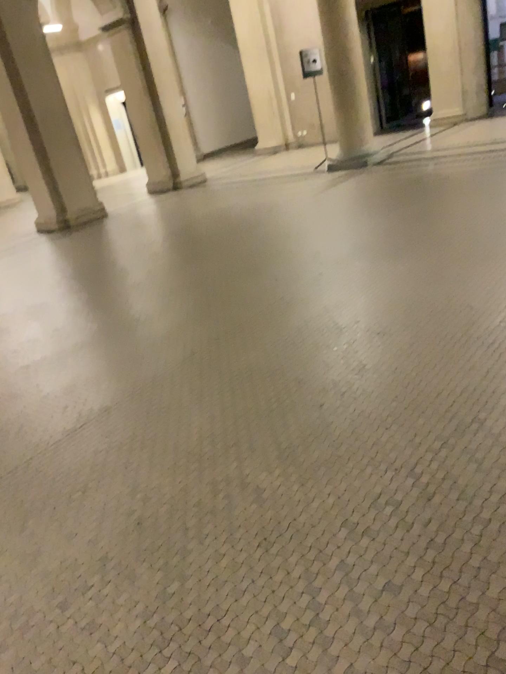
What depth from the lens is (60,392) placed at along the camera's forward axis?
3.32 meters

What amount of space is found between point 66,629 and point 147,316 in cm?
278

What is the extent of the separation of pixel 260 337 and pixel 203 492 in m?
1.41

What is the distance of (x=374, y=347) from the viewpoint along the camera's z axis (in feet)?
9.69

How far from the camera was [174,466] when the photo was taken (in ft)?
7.73

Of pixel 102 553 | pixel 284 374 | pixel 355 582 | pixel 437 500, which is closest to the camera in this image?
pixel 355 582

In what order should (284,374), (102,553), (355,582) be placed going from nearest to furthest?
(355,582) < (102,553) < (284,374)

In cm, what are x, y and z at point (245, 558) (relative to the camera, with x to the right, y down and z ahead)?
(-2, 73, 179)

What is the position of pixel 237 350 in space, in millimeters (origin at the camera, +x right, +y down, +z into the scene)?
(-86, 121, 3312)

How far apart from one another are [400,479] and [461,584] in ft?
1.55

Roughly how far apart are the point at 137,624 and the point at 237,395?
1299 mm

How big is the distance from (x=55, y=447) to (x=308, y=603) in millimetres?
1607

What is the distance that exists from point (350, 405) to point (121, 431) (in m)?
1.10

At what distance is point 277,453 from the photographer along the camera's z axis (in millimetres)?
2287

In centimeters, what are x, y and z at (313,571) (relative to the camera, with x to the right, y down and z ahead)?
(19, 73, 169)

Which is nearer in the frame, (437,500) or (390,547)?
(390,547)

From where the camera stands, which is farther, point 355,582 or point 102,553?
point 102,553

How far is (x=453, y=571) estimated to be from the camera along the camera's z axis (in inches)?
62.2

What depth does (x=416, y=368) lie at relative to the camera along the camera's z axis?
2650mm

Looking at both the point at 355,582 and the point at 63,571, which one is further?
the point at 63,571

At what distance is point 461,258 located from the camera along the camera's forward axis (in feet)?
12.9

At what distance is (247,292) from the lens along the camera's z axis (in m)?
4.26

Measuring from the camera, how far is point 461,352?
106 inches
